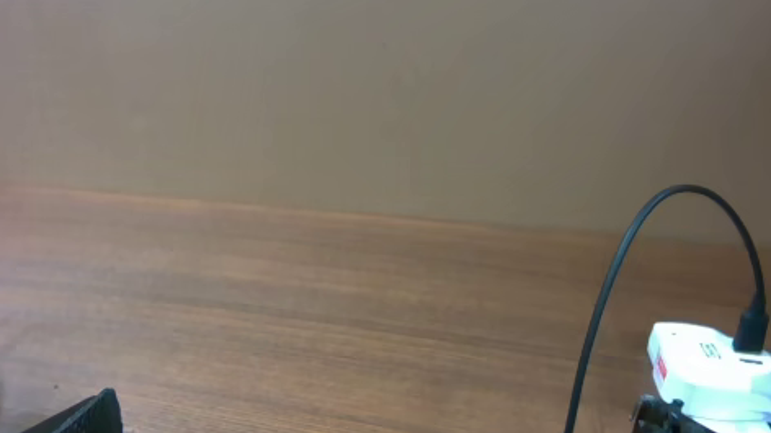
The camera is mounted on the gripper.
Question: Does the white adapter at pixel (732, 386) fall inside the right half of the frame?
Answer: yes

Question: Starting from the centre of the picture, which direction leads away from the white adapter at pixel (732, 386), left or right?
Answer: left

